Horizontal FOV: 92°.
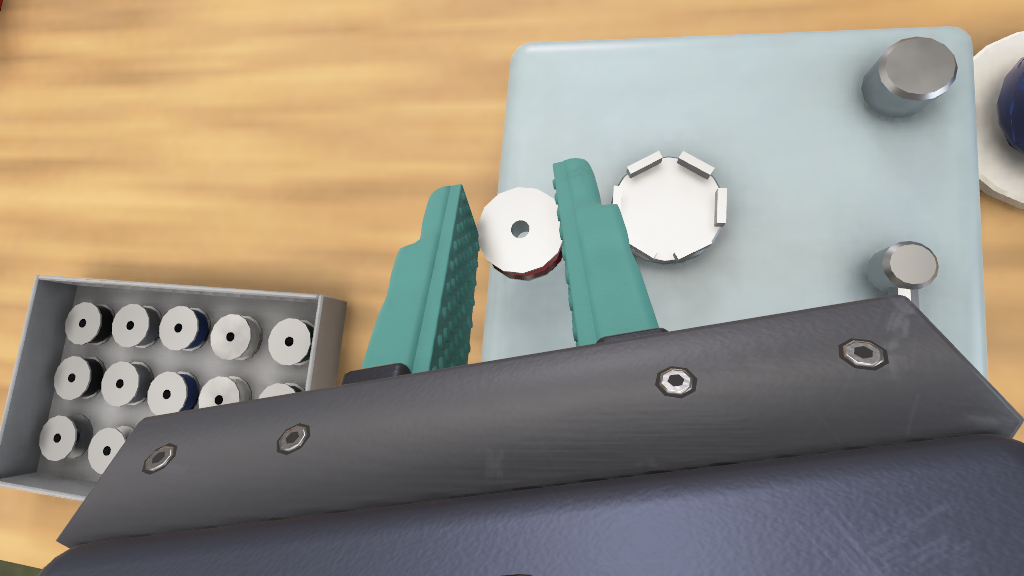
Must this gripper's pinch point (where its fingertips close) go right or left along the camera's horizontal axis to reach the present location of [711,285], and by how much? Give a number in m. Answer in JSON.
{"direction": "right", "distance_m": 0.074}

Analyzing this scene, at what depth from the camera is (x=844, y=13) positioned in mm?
276

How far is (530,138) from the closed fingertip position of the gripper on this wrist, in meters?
0.068

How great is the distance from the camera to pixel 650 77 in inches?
7.95

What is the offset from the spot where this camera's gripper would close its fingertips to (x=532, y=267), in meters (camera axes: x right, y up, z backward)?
(0.006, -0.020, 0.001)

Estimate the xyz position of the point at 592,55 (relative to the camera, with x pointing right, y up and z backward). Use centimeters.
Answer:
(3.4, 9.8, -20.8)

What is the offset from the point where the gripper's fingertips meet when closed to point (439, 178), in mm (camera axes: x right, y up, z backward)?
(-46, 42, -156)

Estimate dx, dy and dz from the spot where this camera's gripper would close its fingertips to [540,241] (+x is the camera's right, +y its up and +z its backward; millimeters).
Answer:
(8, -12, 0)

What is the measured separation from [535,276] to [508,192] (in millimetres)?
28

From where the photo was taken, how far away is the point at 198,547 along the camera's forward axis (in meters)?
0.056

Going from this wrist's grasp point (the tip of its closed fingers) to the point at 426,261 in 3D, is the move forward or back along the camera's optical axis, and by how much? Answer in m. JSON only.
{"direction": "back", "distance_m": 0.035}

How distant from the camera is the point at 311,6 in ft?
1.134

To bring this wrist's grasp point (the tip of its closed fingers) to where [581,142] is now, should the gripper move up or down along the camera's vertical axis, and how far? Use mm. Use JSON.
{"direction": "up", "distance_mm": 34}

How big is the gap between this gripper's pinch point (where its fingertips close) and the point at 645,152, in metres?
0.076

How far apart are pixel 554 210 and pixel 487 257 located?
0.083ft

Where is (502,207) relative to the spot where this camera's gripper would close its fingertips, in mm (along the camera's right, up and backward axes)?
(-4, -1, -5)

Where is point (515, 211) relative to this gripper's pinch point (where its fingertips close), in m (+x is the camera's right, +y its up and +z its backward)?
(0.000, -0.002, -0.004)

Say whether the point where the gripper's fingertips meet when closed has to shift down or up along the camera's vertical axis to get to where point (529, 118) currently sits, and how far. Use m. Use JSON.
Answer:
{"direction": "up", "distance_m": 0.046}

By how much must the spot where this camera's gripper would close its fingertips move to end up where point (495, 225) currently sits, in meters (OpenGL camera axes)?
(-0.006, -0.007, -0.004)

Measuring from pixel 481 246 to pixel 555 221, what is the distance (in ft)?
0.079
